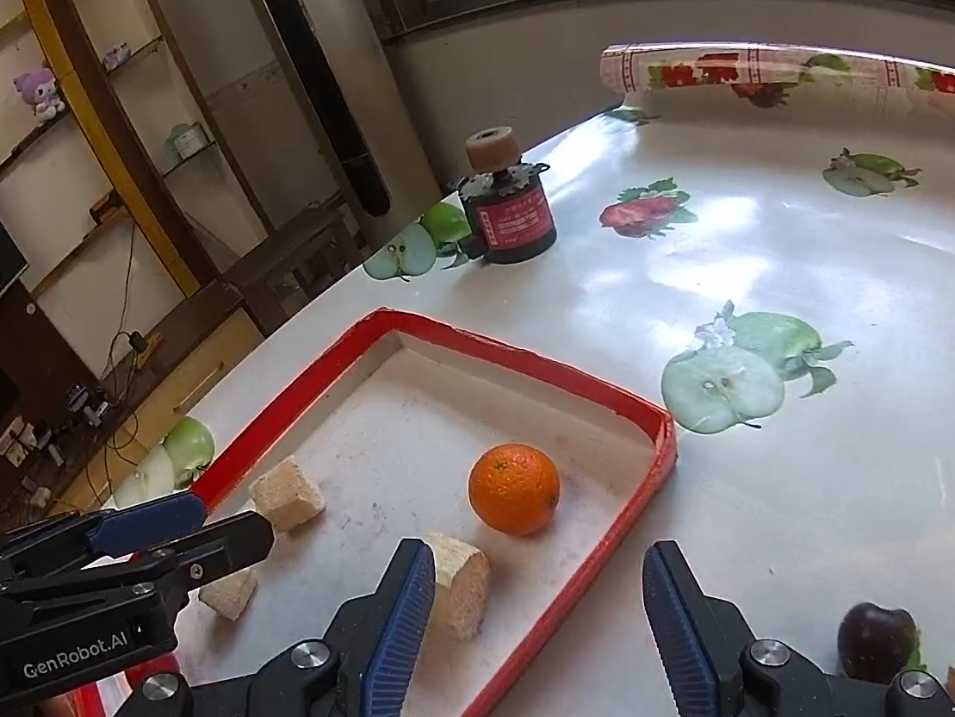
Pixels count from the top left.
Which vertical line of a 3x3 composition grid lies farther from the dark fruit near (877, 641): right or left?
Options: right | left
left
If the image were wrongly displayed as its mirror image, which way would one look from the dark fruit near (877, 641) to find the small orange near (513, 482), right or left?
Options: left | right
right
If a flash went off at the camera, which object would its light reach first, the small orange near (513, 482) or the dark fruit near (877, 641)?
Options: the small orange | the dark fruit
the dark fruit
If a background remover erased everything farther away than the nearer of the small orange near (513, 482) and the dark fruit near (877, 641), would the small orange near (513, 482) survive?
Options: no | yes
no
